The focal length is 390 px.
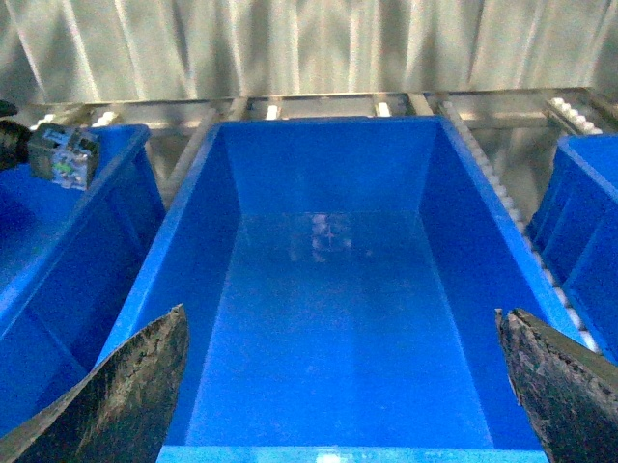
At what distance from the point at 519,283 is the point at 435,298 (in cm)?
19.2

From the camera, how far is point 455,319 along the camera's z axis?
19.58 inches

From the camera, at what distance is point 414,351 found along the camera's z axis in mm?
468

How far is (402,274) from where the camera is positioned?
22.67 inches

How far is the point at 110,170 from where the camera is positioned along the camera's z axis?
457 mm

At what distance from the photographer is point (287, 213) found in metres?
0.70

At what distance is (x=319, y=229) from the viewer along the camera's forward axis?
0.67 metres

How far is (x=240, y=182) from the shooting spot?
0.66 m

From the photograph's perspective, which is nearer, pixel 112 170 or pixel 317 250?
pixel 112 170

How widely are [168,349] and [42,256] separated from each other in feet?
1.14

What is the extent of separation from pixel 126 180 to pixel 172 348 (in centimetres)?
48.0

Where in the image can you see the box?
(328, 123)

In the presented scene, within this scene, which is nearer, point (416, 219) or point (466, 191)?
point (466, 191)

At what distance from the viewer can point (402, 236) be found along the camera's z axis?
641mm

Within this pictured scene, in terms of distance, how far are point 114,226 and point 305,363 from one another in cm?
29.1

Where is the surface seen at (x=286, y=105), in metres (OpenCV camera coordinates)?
(-0.061, -0.342, 1.003)

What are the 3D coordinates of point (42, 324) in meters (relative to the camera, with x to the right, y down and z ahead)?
(-0.252, 0.084, 0.360)
